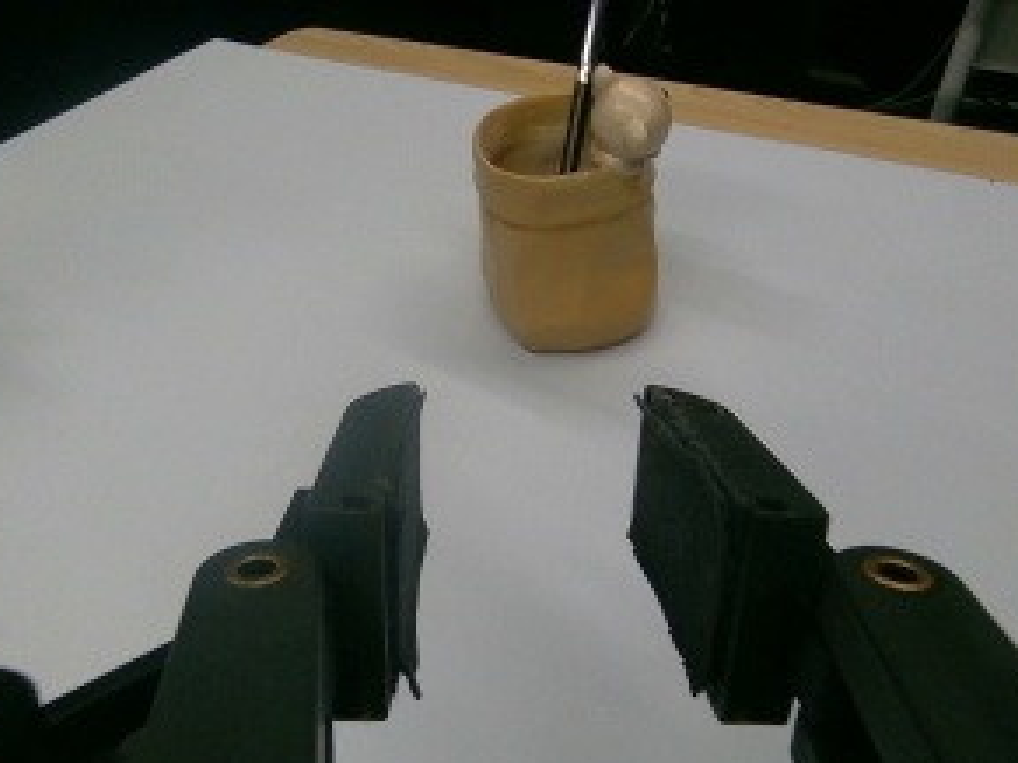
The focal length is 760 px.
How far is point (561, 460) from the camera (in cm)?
27.7
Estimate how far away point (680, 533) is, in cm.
8.7
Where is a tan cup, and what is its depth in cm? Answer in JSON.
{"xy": [564, 222], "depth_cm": 27.4}
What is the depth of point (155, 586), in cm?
26.1
